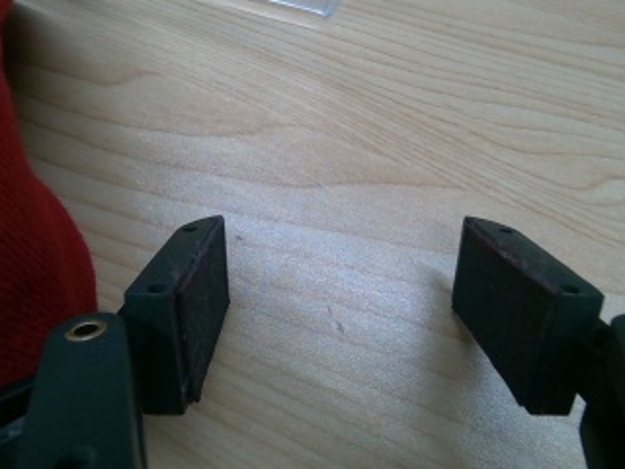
| viewer distance to the point at <188, 135> | 13.6 cm. |
| lens-to-point at <219, 206> distance | 12.4 cm. |
| distance camera to the point at <424, 131> | 13.9 cm. |
| the point at <393, 42> depth from viewpoint | 15.9 cm. |
| measured depth of the point at <469, 65> | 15.4 cm. |
| less depth (the point at <377, 198> vs the point at <194, 40>) | The point at <377, 198>. |
